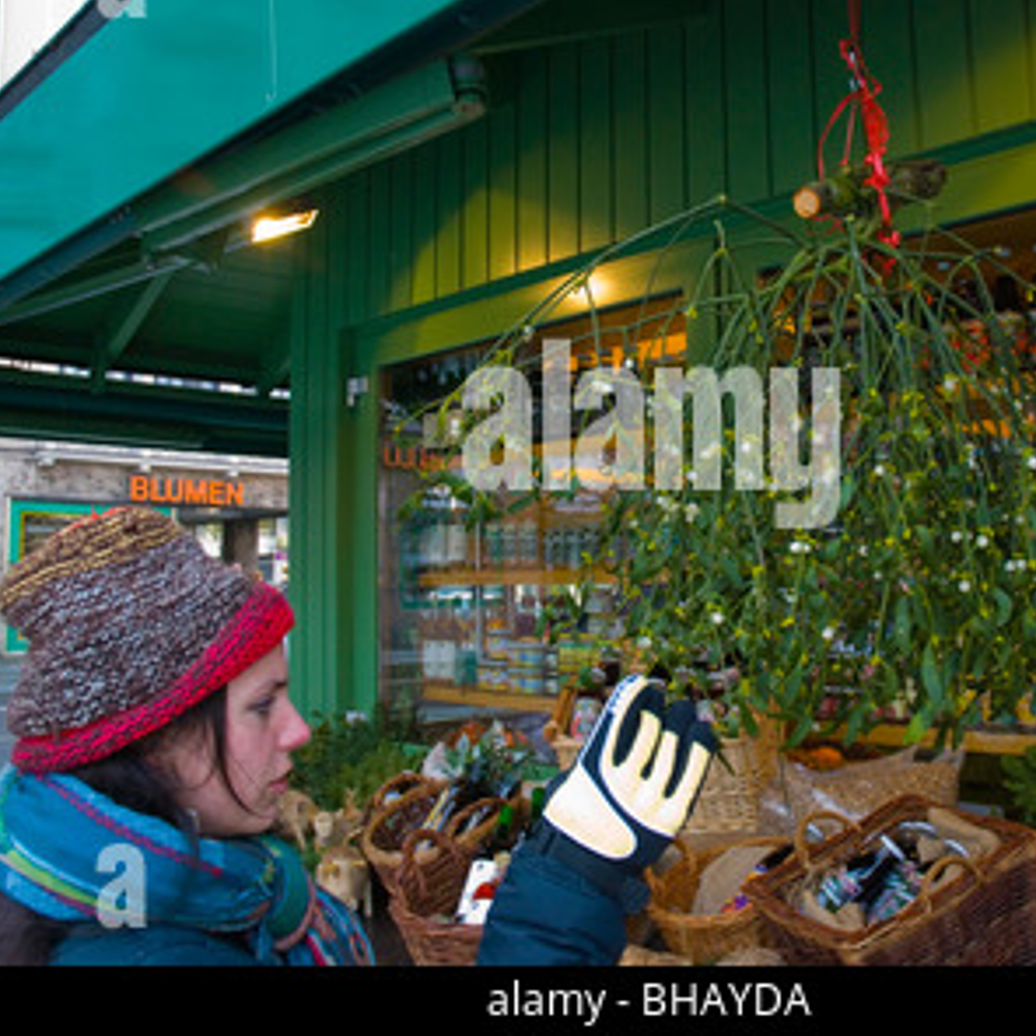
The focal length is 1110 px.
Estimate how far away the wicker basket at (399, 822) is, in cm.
317.4
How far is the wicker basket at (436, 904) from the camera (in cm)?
257.0
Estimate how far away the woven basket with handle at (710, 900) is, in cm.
228.9
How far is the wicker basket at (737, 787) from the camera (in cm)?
271.3
